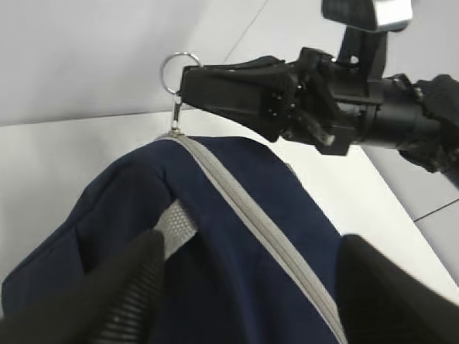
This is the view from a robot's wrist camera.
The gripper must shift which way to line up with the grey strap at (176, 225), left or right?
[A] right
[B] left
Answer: [B]
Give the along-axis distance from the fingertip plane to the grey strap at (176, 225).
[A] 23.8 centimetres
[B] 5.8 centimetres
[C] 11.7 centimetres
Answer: [B]
